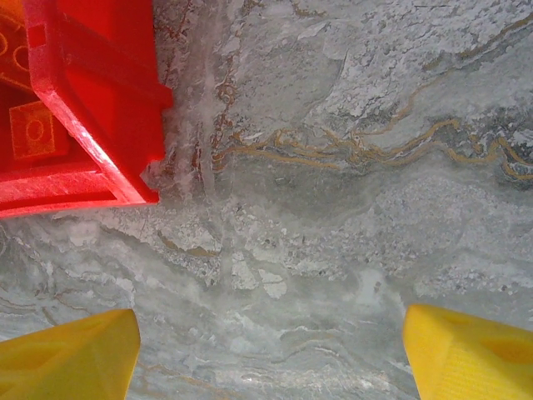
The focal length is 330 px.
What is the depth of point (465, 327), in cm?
7.4
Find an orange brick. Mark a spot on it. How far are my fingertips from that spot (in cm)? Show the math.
Where the fingertips would meet: pixel (271, 323), depth ~ 9.3 cm
Orange brick: pixel (33, 130), depth ~ 19.0 cm
Ahead = object depth - fingertip depth = 19.0 - 9.3 = 9.7 cm
Right of the fingertips ~ -13.9 cm
Down from the fingertips ~ -7.7 cm
Straight-line distance = sqrt(ahead**2 + right**2 + down**2) = sqrt(9.7**2 + (-13.9)**2 + (-7.7)**2) = 18.6 cm
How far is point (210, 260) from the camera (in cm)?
17.5
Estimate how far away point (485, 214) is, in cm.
13.6
